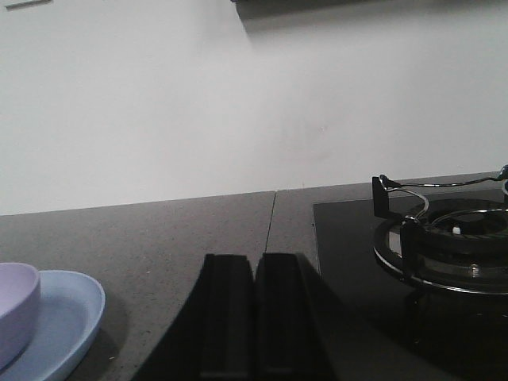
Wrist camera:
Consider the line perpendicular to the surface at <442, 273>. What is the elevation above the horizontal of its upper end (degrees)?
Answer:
Around 67°.
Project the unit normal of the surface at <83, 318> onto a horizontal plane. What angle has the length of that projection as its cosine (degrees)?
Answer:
Around 66°.
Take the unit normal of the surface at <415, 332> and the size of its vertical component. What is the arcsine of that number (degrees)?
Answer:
Around 88°.
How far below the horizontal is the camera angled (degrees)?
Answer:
Around 16°.
